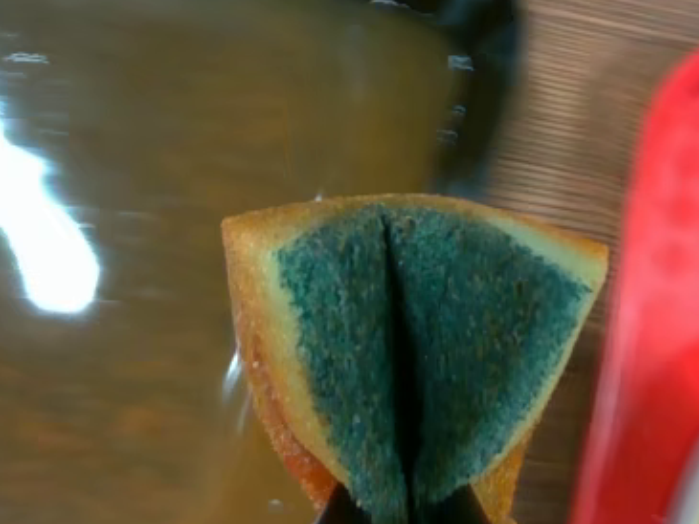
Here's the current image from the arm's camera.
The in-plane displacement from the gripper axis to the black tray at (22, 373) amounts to 11.0 centimetres left and 2.9 centimetres down.
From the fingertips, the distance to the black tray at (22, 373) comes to 13.6 centimetres.
